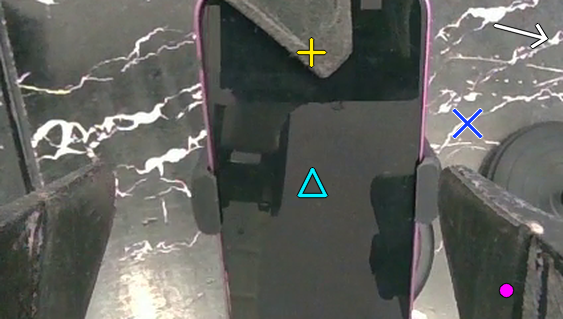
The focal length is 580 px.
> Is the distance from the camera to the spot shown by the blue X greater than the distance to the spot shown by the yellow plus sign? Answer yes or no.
Yes
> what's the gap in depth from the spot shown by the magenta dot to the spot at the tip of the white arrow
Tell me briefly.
By about 32.0 centimeters.
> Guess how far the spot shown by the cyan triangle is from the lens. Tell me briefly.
About 18.7 centimeters.
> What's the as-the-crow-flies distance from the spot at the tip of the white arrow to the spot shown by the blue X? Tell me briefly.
I get 9.3 centimeters.
